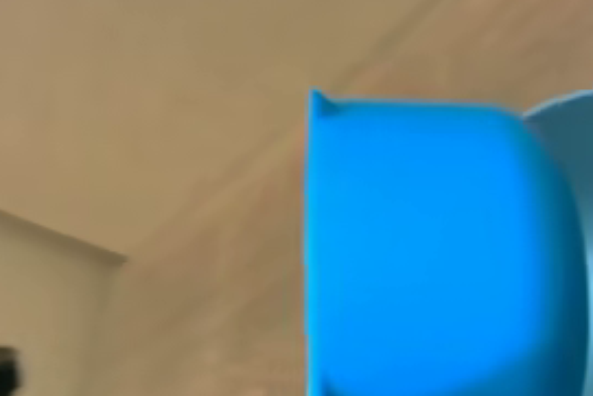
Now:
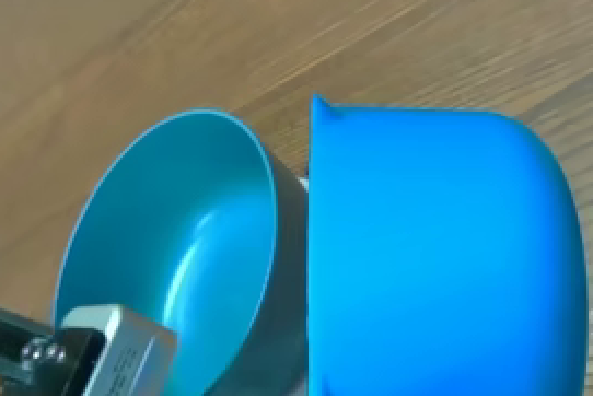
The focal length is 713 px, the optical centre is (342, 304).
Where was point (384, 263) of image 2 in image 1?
moved
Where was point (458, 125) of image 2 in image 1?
moved
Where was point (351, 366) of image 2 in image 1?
moved
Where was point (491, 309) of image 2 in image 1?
moved
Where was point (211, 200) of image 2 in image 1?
hidden
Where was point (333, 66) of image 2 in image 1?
out of view
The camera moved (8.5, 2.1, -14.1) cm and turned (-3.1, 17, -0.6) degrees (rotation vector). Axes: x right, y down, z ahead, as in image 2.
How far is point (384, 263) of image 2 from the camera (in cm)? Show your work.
Same point in image 1: it moved, so can't triangulate
Depth ≈ 9.0 cm
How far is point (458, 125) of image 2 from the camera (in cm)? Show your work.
Same point in image 1: it moved, so can't triangulate
Depth ≈ 10.4 cm
